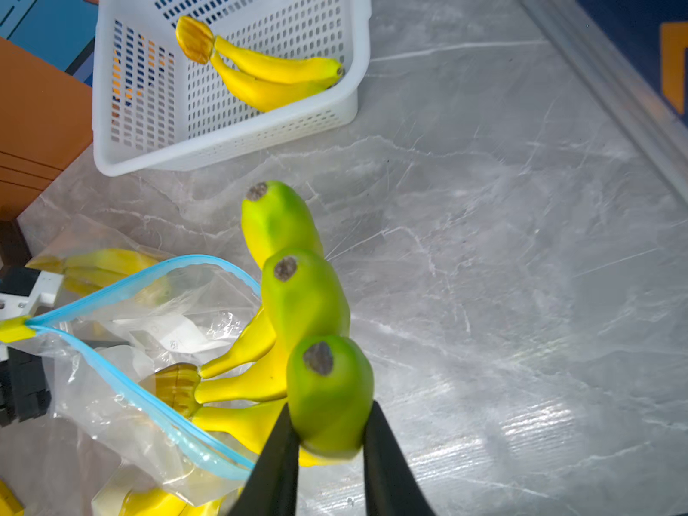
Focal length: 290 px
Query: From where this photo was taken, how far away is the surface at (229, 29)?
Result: ~42.3 centimetres
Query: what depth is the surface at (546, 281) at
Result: ~27.7 centimetres
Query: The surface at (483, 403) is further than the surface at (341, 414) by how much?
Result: ~20.8 centimetres
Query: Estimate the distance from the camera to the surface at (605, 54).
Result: ~27.8 centimetres
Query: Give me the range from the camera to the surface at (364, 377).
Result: ~8.3 centimetres
